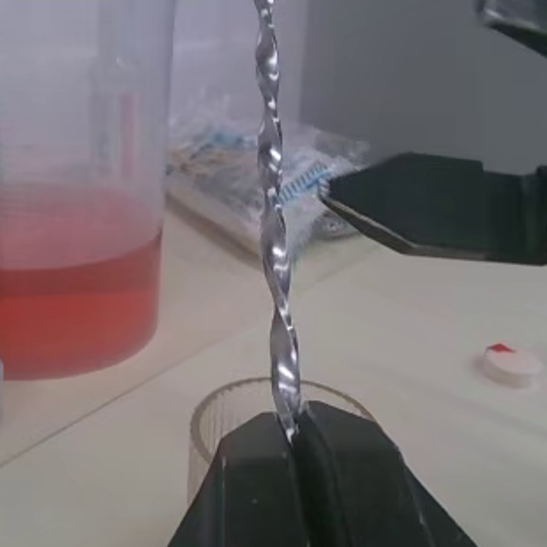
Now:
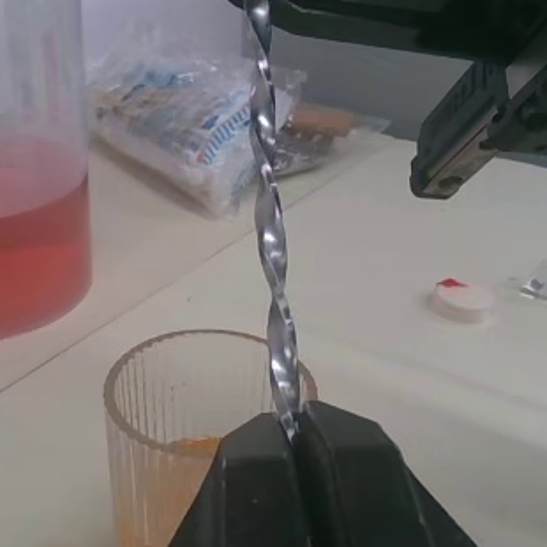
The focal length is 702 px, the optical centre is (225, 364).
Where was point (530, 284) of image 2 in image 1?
out of view
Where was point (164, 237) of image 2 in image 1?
[226, 289]
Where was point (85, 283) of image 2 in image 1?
[152, 327]
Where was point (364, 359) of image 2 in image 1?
[415, 415]
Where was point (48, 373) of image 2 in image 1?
[116, 410]
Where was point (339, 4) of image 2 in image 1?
moved
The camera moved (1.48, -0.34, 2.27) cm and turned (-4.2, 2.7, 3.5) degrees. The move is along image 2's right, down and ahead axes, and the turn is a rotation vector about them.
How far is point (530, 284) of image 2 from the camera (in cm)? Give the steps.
In image 1: out of view, so can't triangulate
Estimated depth ≈ 47.2 cm
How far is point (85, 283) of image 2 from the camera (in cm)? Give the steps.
In image 1: (152, 327)
Lens distortion: small
Corrected for the turn = (152, 327) rotated by (4.2, -2.7, -3.5) degrees = (114, 280)
Parallax in x = 114 - 85 = 29 px
Pixels from centre = 114 - 225 = -111 px
Depth = (focal length × move right - pixels from centre × move ahead) / parallax = (702 × 1.48 - (-111) × 2.27) / 29 = (1038.96 - (-251.97)) / 29 = 1290.93 / 29 = 44.5 cm
